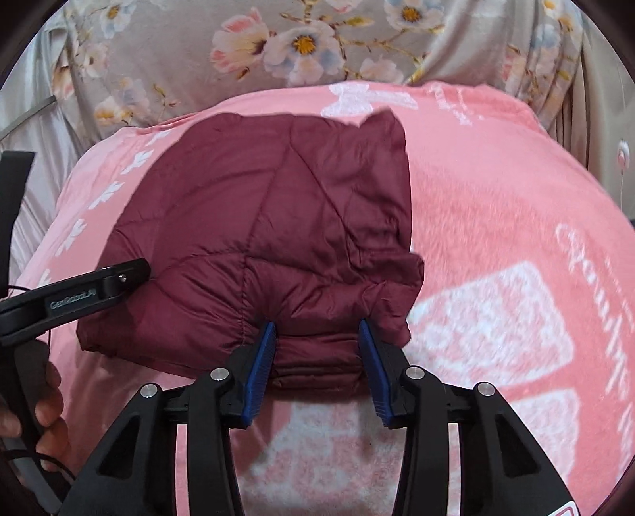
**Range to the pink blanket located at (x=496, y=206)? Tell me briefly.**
Somewhere near 19.6 centimetres.

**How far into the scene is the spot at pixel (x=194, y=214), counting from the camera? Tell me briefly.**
I'd say 14.5 centimetres.

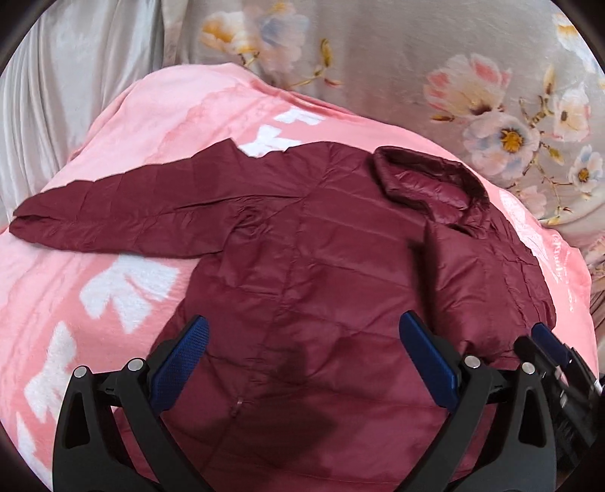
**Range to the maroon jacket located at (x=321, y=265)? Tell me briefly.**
Somewhere near 21.6 centimetres.

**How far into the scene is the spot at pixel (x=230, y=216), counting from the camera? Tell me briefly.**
I'd say 22.4 centimetres.

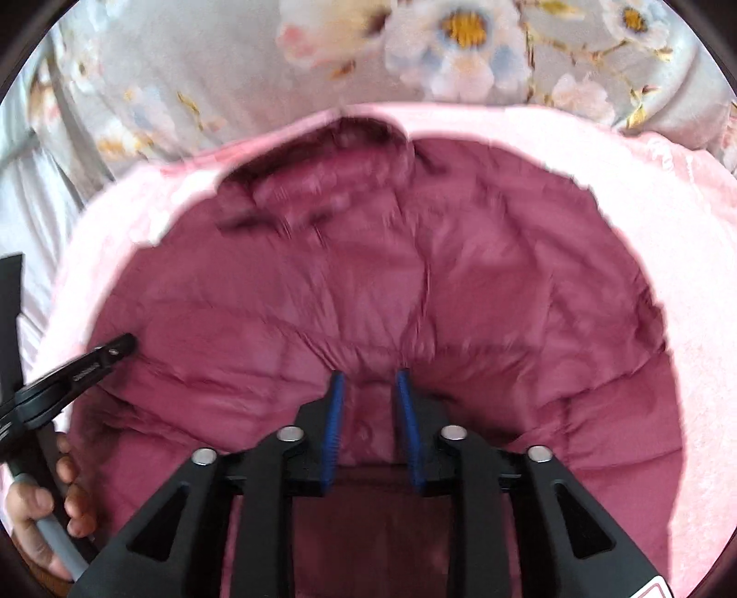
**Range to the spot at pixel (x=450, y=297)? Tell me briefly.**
Somewhere near 15.1 centimetres.

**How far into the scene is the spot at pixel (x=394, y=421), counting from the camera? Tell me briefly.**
I'd say 11.8 centimetres.

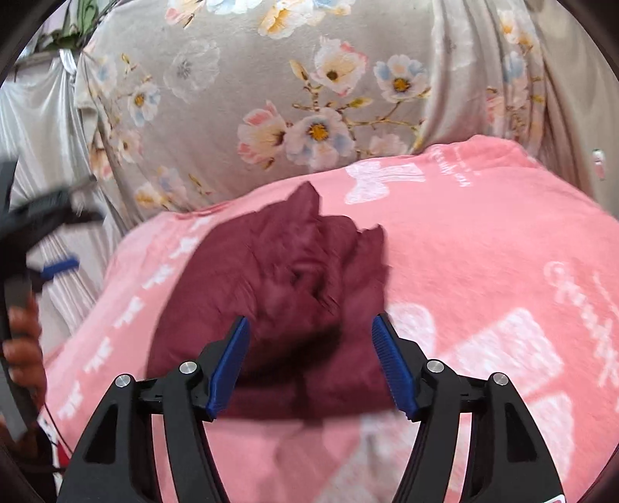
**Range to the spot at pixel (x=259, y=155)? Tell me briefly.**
Somewhere near 72.3 centimetres.

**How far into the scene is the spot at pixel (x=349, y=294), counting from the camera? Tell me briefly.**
I'd say 23.9 centimetres.

